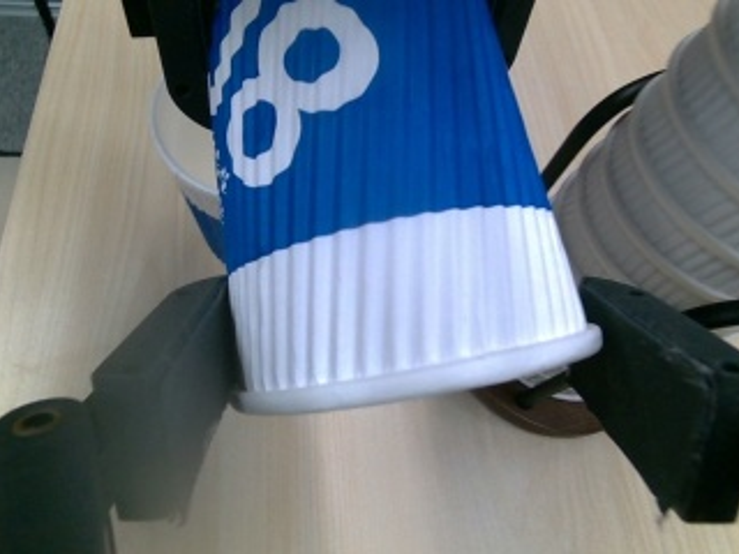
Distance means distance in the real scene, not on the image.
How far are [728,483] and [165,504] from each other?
0.254 feet

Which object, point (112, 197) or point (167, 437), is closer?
point (167, 437)

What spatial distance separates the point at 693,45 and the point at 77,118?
28.9 cm

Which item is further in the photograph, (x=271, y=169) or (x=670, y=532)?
(x=670, y=532)

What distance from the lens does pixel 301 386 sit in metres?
0.079

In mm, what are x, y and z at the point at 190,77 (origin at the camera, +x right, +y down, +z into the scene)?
(-36, -40, 99)

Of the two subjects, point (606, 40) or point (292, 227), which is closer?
point (292, 227)

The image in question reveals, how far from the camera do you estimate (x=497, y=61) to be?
0.085m

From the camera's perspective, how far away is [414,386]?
0.242ft

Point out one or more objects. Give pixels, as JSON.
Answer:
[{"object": "white band", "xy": [400, 312]}]

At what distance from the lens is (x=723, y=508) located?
70mm

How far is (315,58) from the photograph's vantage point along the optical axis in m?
0.082

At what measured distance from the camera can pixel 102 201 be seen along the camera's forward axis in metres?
0.255

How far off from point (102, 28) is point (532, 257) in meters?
0.337

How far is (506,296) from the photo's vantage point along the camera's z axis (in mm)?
77

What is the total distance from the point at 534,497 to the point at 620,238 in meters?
0.132

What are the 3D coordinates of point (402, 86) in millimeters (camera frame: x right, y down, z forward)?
(5, -30, 79)

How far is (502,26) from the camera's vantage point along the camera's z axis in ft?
0.361
